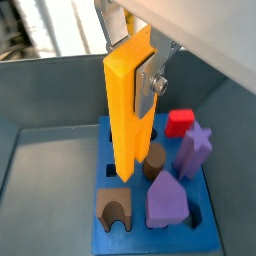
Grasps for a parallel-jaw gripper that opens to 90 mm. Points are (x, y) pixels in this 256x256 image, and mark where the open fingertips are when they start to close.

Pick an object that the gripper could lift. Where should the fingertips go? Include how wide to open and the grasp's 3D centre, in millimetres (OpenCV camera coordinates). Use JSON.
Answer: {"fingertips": [[115, 186], [115, 223]], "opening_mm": 41, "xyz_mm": [-15, 88, 240]}

